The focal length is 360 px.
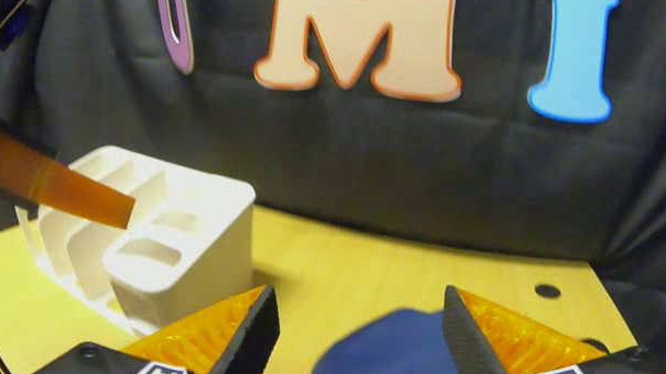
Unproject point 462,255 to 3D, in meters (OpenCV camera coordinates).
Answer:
(0.240, 0.153, 0.621)

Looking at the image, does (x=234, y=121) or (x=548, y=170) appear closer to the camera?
(x=548, y=170)

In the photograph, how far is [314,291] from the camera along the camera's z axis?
520 millimetres

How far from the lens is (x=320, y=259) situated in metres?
0.599

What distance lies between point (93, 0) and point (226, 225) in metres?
0.702

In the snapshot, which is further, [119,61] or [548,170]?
[119,61]

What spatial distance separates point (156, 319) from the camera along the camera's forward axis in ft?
1.023

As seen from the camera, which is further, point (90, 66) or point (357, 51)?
point (90, 66)

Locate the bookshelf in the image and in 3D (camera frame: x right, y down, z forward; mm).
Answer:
(162, 244), at (-191, 78, 355)

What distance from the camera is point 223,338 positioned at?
0.102 meters

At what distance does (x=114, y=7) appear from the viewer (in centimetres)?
56.1

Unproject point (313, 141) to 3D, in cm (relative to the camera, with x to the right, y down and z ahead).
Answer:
(-3.6, -9.3, 63.0)

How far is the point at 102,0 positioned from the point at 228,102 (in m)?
0.437

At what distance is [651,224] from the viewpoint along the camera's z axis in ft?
1.623

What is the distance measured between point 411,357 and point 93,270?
1.459ft

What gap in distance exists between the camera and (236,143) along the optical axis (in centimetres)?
67.8

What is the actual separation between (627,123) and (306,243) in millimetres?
641

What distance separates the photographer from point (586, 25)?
400 mm
